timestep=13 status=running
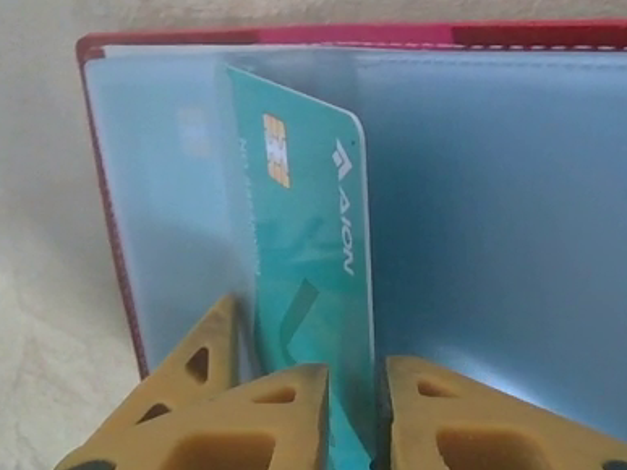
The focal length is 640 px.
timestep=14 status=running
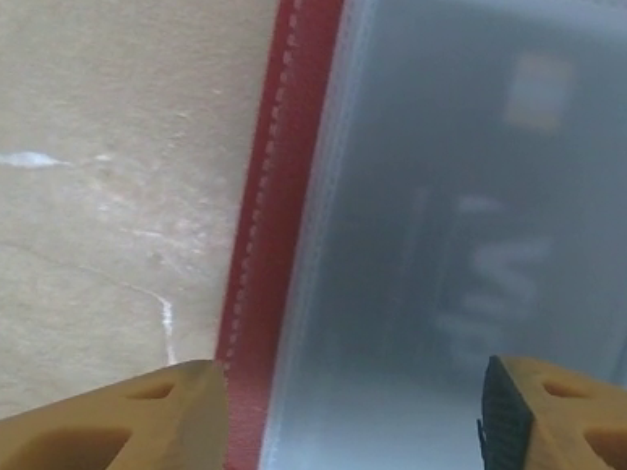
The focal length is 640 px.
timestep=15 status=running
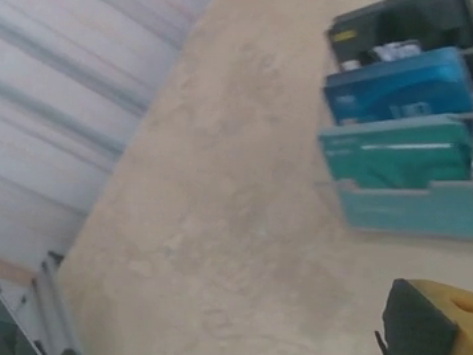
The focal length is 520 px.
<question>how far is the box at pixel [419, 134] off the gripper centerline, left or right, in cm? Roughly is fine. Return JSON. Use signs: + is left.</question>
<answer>{"left_cm": -12}</answer>
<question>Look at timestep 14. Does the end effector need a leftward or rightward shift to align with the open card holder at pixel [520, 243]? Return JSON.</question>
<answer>{"answer": "right"}</answer>
